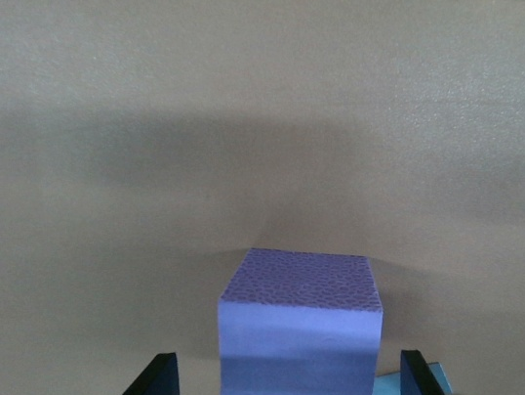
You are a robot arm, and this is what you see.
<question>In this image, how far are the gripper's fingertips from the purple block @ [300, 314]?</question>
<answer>4.1 cm.</answer>
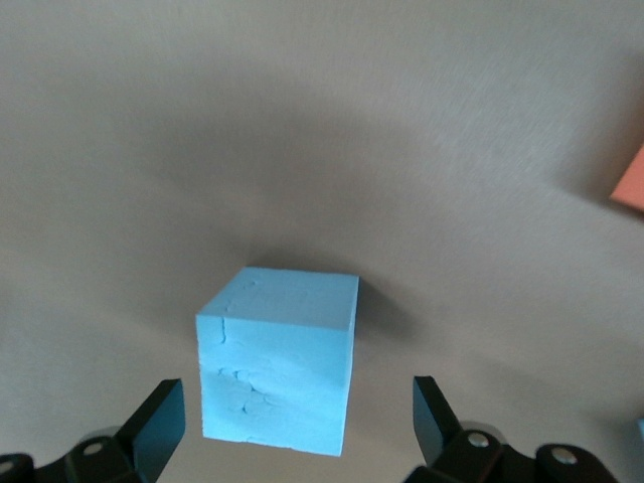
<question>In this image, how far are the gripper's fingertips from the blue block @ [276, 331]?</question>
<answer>2.9 cm.</answer>
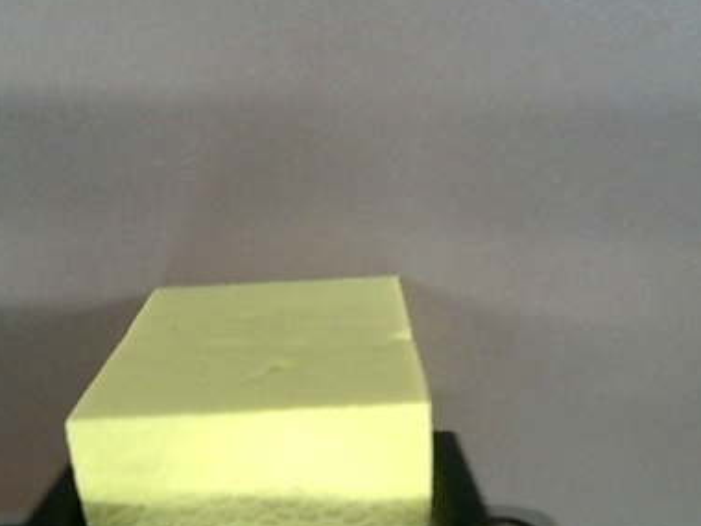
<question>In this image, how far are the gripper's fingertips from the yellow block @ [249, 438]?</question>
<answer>5.4 cm.</answer>
